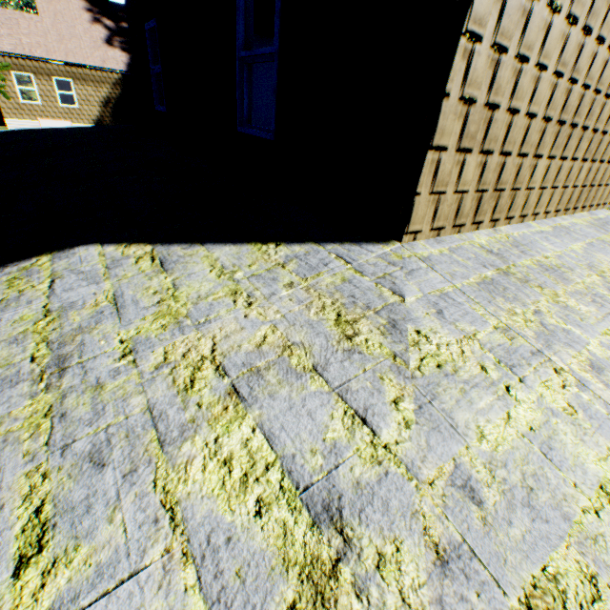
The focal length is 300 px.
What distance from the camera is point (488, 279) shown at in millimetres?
2250

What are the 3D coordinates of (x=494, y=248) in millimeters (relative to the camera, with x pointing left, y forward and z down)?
(-1688, 2721, -506)

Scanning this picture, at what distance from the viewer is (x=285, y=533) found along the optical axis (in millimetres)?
952

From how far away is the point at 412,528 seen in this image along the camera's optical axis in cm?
94

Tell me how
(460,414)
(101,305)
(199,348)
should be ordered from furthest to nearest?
1. (101,305)
2. (199,348)
3. (460,414)

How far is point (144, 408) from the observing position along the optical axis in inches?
52.6

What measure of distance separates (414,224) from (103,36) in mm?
30345

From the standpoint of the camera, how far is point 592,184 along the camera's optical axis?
4.12 meters

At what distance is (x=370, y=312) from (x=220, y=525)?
4.00ft

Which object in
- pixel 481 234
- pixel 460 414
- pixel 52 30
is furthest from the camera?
pixel 52 30

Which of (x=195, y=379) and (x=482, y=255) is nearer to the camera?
(x=195, y=379)

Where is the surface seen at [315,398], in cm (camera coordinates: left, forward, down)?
(-4, 133, 41)

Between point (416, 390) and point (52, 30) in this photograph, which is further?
point (52, 30)

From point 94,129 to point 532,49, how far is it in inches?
429

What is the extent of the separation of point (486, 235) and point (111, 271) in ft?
10.7

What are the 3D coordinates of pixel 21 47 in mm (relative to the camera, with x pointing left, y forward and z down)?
(17214, 18516, -15651)

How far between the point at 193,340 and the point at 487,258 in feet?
7.74

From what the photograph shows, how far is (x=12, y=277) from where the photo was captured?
90.6 inches

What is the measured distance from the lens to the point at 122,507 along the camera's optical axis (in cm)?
103

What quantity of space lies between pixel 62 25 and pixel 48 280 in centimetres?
2948

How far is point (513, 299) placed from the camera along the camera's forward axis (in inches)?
83.0

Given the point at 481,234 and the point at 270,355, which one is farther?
the point at 481,234

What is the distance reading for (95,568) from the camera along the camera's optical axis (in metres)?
0.91
